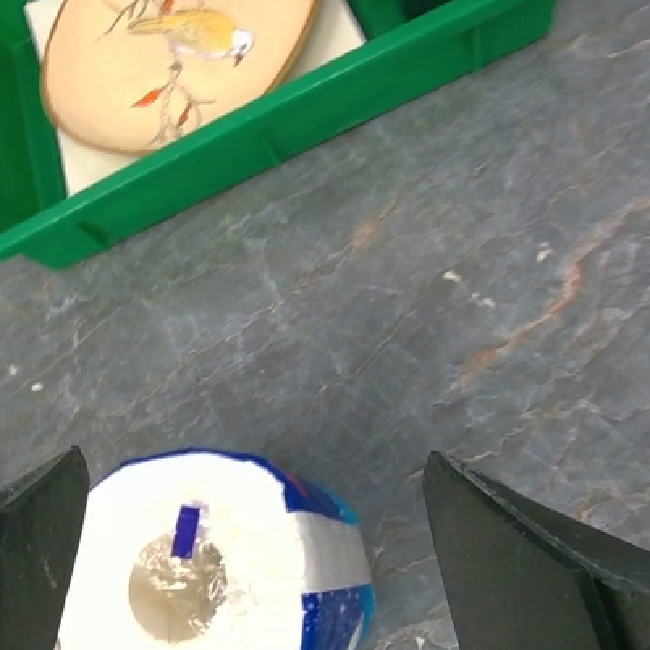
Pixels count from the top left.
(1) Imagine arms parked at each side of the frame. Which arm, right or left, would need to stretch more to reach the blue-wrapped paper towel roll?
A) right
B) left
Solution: A
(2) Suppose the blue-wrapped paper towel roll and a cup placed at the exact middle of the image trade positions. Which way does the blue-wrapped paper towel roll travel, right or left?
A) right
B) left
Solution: A
